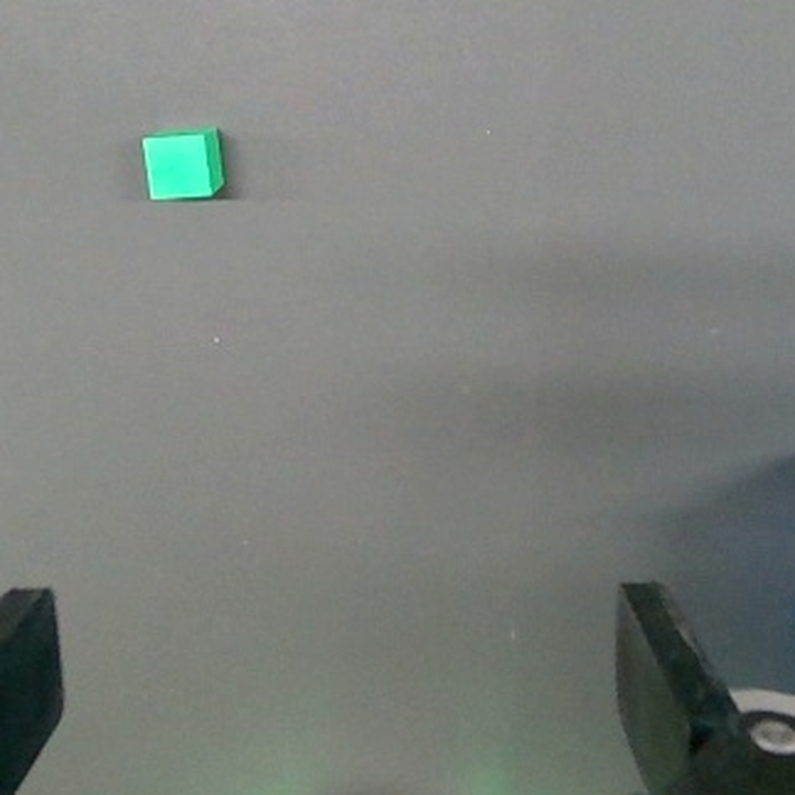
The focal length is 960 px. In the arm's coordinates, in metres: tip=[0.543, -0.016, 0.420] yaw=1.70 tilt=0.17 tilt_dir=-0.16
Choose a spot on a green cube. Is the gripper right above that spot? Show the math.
Green cube: pixel (180, 163)
Going straight down, the gripper lands at: (417, 215)
Gap right in the picture: about -0.133 m
Gap up in the picture: about 0.037 m
Picture right, in the arm's axes = (cos(yaw), sin(yaw)) = (cos(1.70), sin(1.70)) = (-0.129, 0.992)
Picture up, in the arm's axes = (-sin(yaw), cos(yaw)) = (-0.992, -0.129)
Move = gap right * picture right + gap up * picture up = -0.133 * (-0.129, 0.992) + 0.037 * (-0.992, -0.129) = (-0.020, -0.137) m
Goal = tip + move = (0.543, -0.016) + (-0.020, -0.137) = (0.523, -0.153) m
Distance to move = sqrt((-0.020)^2 + (-0.137)^2) = 0.138 m
Lined up (within 0.02 m)? 0.138 >= 0.02, so no
